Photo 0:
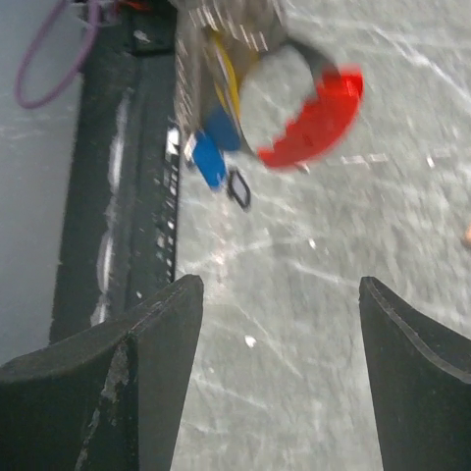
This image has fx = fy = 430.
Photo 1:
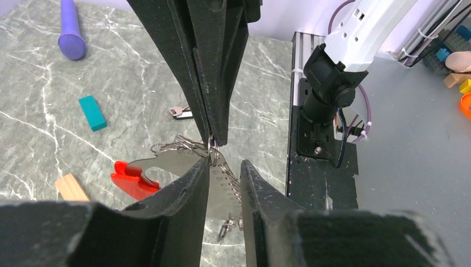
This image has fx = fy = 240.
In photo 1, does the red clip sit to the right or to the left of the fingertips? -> Left.
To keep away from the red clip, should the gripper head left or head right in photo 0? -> Left.
